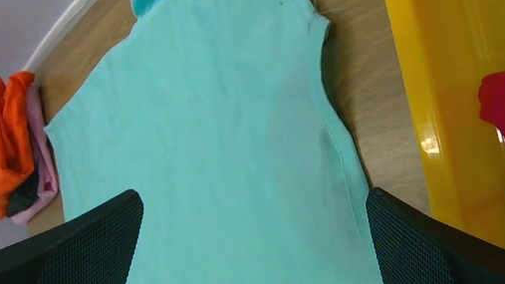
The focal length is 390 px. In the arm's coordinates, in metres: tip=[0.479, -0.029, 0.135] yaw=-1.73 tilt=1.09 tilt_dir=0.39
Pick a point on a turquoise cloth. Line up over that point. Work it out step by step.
Turquoise cloth: pixel (206, 115)
Going straight down, the gripper lands at: (398, 175)
Offset right in the image ≈ -0.185 m
Offset up in the image ≈ 0.045 m
Image right, in the arm's axes = (cos(yaw), sin(yaw)) = (cos(-1.73), sin(-1.73)) = (-0.159, -0.987)
Image up, in the arm's axes = (-sin(yaw), cos(yaw)) = (0.987, -0.159)
Move = offset right × image right + offset up × image up = -0.185 × (-0.159, -0.987) + 0.045 × (0.987, -0.159) = (0.074, 0.175) m
New position = tip + move = (0.479, -0.029) + (0.074, 0.175) = (0.553, 0.146) m
Length of the move = √(0.074² + 0.175²) = 0.190 m
Already lined up (within 0.02 m)? 0.190 ≥ 0.02, so no
